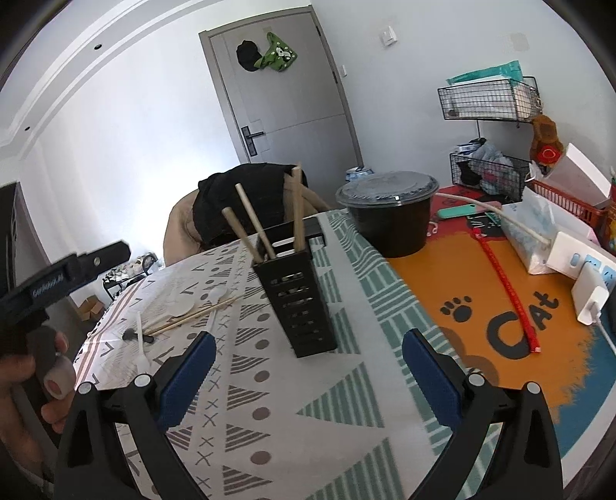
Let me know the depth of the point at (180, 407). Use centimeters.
~6.8 cm.
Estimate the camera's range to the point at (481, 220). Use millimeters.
~372 mm.
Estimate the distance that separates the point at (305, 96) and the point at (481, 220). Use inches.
~61.3 in.
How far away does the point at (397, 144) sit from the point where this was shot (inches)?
~41.9 in.
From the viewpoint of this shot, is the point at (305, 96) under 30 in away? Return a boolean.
False
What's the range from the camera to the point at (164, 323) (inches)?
~14.0 in.
